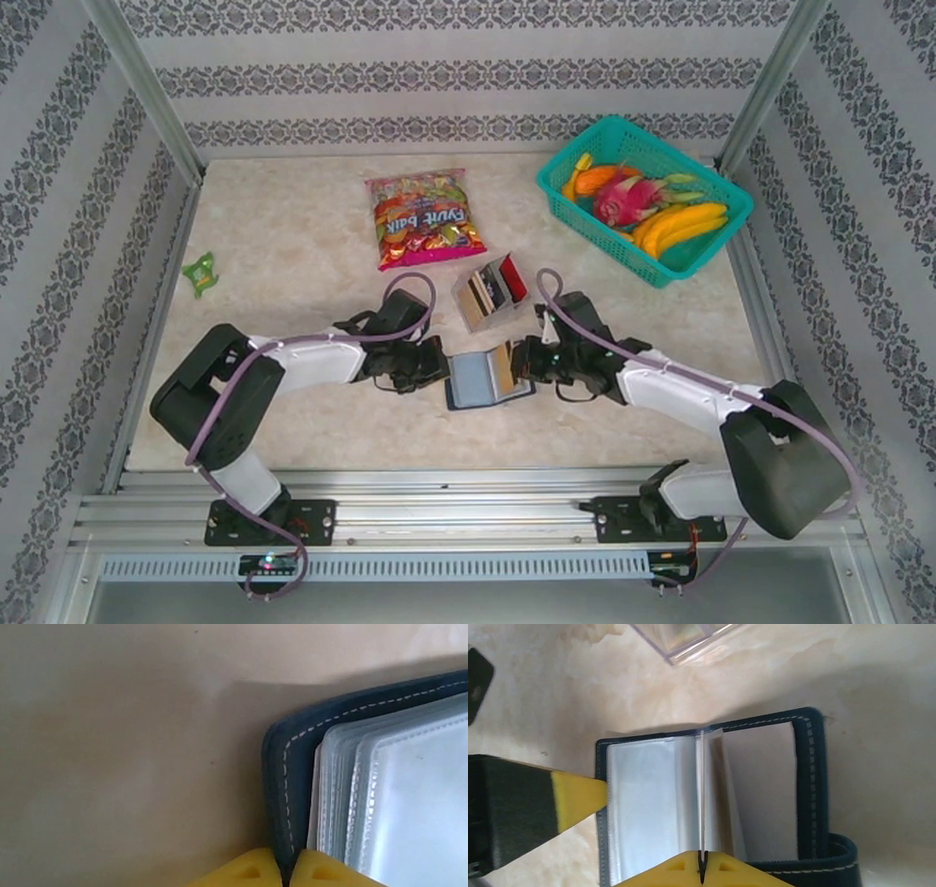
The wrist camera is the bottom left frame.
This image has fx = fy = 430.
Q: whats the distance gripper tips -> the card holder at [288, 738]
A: about 3.2 centimeters
